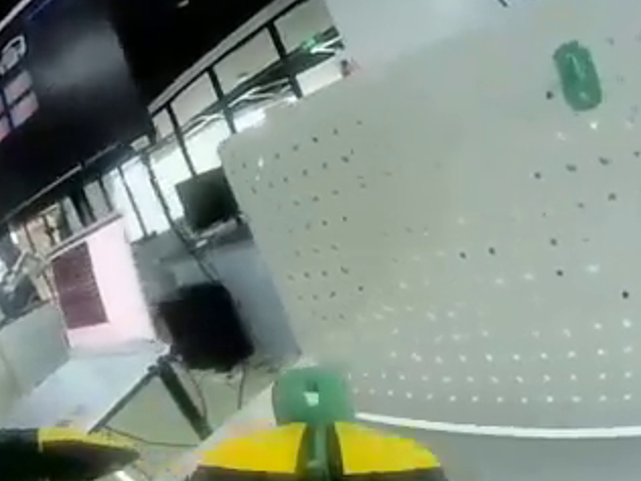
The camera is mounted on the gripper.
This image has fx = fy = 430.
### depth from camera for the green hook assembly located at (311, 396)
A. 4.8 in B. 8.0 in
A

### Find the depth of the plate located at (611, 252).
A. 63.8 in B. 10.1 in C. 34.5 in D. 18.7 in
B

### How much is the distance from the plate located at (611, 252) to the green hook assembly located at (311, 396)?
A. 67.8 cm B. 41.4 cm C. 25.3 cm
C

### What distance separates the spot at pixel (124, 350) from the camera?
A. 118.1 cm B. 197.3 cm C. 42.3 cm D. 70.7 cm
D

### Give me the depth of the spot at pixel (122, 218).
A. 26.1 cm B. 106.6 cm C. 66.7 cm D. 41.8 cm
C

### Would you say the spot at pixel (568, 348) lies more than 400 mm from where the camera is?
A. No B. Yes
A

